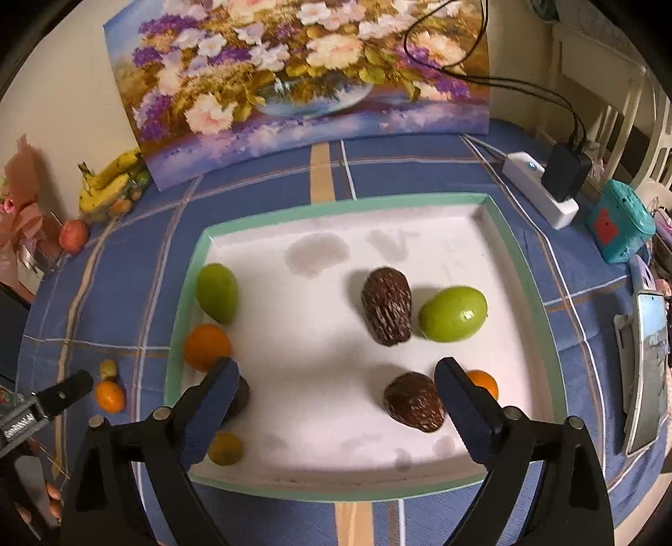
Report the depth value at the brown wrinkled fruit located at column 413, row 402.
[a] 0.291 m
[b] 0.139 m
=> b
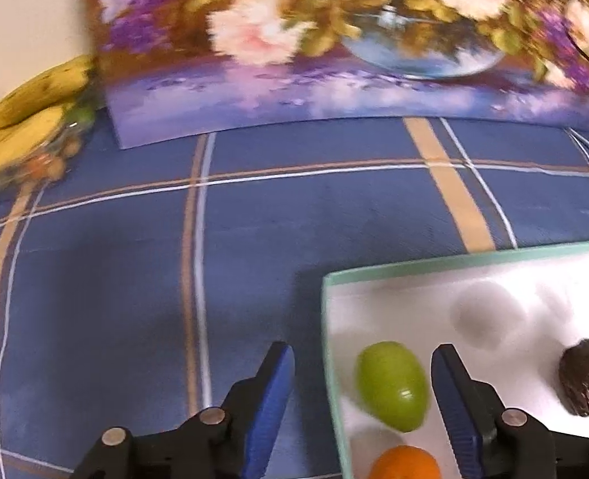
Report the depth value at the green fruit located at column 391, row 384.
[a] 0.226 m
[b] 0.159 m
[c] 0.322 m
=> b
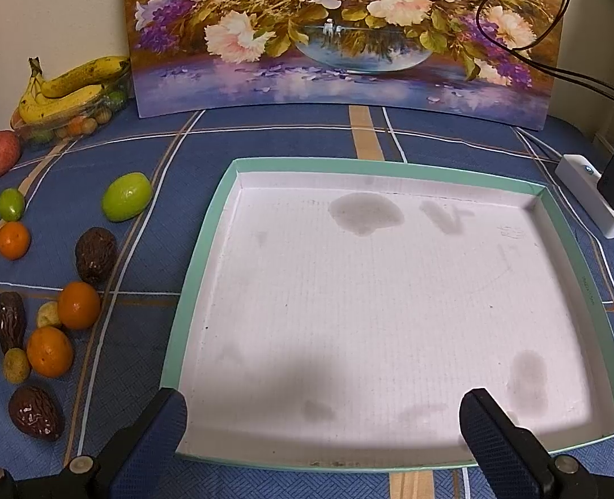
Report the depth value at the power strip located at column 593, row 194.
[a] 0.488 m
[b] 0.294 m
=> b
